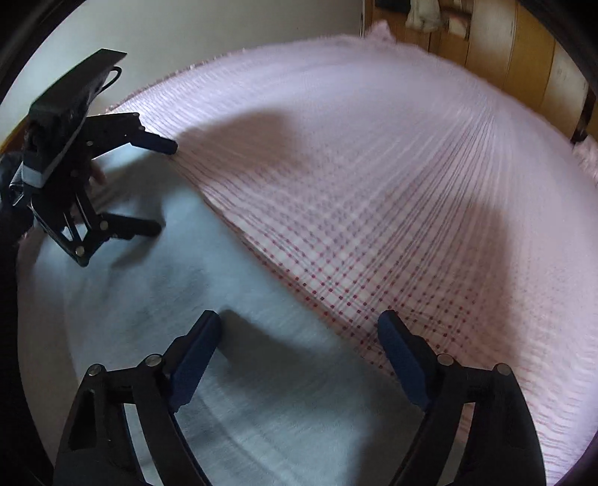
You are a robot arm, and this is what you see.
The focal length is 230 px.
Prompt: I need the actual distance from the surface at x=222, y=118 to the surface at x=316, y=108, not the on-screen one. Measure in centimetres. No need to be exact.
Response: 12

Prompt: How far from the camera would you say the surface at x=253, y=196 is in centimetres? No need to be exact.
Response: 17

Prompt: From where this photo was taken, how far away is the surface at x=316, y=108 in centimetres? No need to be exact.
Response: 26

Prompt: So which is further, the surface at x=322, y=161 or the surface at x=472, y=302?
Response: surface at x=322, y=161

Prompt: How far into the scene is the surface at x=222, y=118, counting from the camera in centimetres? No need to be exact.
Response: 25

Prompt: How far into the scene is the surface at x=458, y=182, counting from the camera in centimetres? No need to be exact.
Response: 17

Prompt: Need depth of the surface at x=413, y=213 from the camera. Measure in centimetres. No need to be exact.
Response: 15

